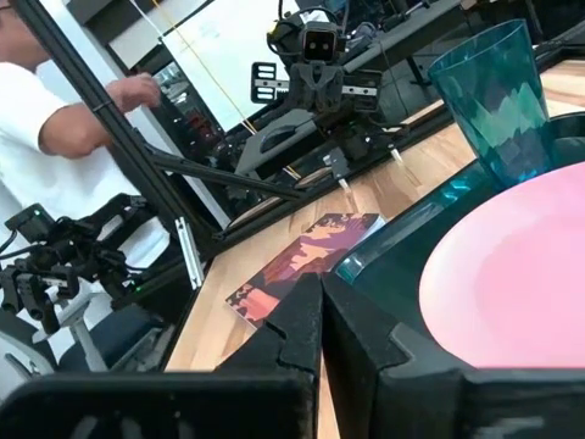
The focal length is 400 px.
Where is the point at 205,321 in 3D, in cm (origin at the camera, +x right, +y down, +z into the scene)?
(-12.9, 15.0, 57.8)

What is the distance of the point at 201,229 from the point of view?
0.806 m

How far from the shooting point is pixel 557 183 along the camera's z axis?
36.3cm

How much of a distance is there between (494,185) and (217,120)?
9.813 feet

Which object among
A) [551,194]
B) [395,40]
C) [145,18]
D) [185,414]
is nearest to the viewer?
[185,414]

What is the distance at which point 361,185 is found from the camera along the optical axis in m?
0.693

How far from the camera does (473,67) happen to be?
340 millimetres

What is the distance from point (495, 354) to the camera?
0.861 ft

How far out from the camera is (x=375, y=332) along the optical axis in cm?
7.0

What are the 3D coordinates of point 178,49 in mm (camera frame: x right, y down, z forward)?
(-885, -1318, 3019)

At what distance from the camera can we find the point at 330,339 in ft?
0.293

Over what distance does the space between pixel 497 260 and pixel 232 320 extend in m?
0.336

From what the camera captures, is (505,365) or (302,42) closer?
(505,365)

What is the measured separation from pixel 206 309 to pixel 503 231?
16.97 inches

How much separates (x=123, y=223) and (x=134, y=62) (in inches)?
122.04

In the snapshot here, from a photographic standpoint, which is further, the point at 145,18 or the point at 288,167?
the point at 145,18

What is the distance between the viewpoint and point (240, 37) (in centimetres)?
298.0
